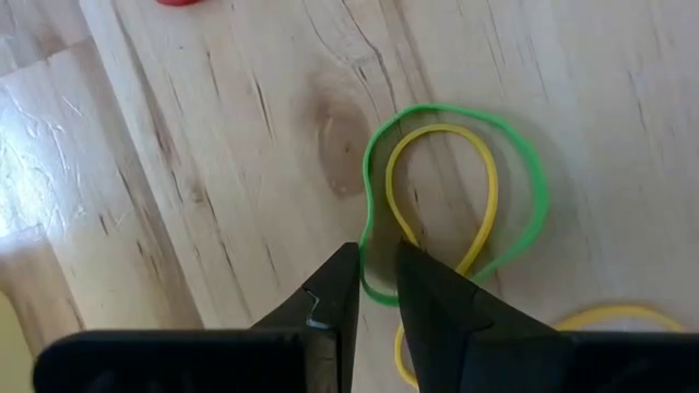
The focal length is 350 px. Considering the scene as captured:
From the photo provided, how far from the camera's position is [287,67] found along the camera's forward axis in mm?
106

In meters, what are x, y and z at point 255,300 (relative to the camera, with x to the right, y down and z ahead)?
(-0.032, 0.033, 0.117)

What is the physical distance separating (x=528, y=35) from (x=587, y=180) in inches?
1.74

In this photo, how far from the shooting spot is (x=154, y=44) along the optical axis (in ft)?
0.361

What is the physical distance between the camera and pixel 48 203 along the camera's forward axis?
12.1 centimetres

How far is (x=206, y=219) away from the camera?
115mm

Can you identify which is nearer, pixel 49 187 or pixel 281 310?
pixel 281 310

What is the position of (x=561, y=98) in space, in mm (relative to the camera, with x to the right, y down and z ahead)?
(59, -28, 98)

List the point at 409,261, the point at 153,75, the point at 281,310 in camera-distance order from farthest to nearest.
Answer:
the point at 153,75 → the point at 409,261 → the point at 281,310

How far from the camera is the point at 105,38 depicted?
112mm

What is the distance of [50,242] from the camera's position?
0.404ft

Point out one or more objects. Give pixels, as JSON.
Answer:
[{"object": "yellow rubber band", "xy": [493, 187]}, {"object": "green rubber band", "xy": [537, 195]}]

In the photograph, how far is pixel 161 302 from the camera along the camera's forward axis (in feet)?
0.396

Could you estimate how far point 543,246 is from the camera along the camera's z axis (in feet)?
0.340

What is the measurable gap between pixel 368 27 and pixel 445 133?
0.038m

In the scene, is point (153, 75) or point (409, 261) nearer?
point (409, 261)

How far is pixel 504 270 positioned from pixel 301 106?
0.078m

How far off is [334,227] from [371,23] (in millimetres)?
61
